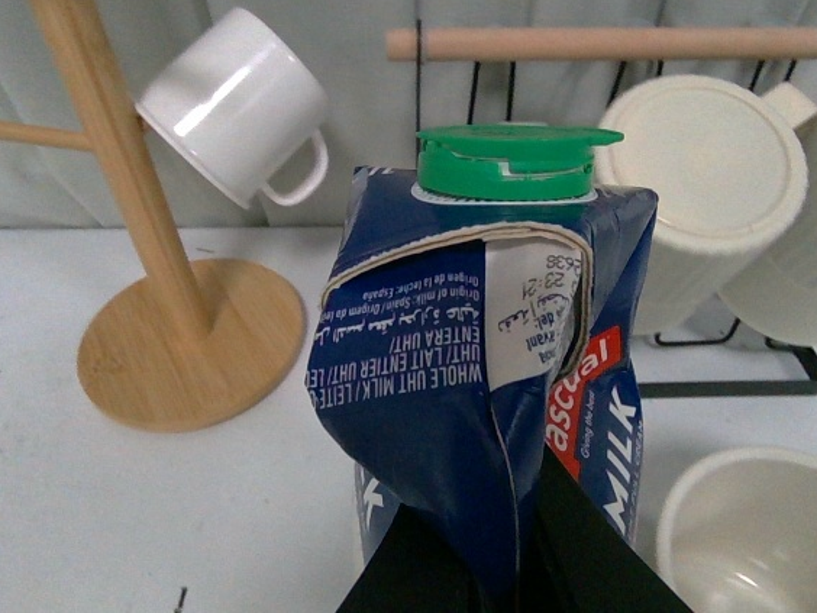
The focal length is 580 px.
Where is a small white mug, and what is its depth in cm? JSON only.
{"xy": [235, 107], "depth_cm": 25.0}
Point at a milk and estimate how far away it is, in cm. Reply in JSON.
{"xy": [488, 354], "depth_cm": 6.6}
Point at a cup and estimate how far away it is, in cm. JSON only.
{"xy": [771, 542], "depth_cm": 22.7}
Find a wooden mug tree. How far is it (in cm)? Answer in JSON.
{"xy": [142, 207], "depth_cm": 26.8}
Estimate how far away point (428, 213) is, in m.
0.079
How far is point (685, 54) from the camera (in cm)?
25.9
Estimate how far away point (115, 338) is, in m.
0.333
